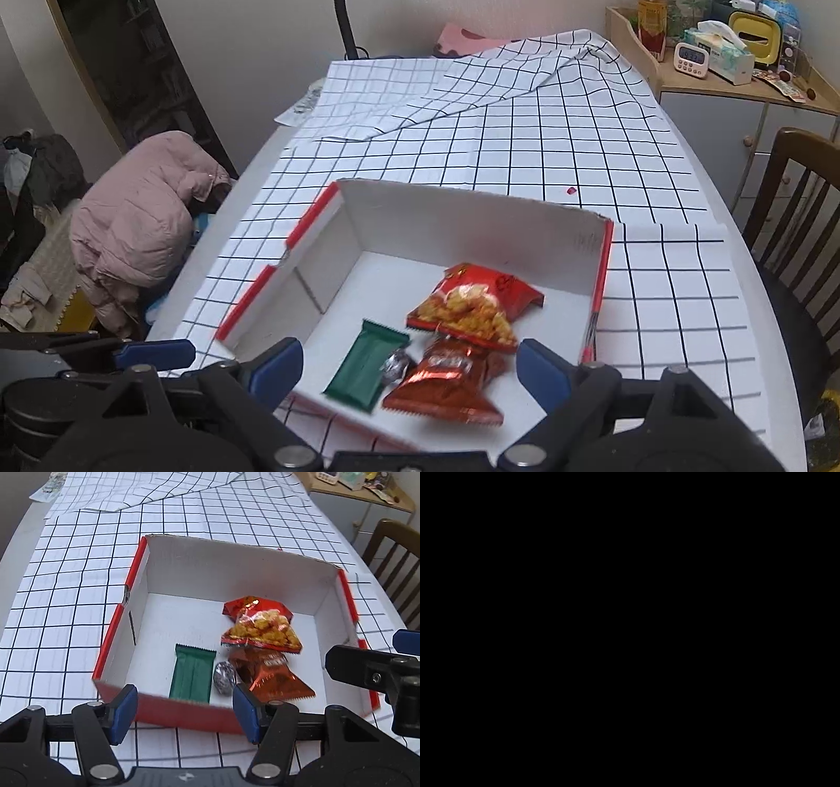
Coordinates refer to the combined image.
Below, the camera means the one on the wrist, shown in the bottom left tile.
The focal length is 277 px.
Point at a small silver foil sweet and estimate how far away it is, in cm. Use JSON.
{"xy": [224, 677], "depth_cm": 31.9}
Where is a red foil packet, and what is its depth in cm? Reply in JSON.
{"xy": [269, 677], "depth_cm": 28.5}
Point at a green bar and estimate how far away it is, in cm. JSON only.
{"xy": [191, 676], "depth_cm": 33.8}
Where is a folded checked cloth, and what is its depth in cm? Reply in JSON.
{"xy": [188, 475], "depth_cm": 70.3}
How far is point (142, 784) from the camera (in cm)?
5.5
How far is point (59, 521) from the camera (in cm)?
53.9
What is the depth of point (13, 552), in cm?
48.8
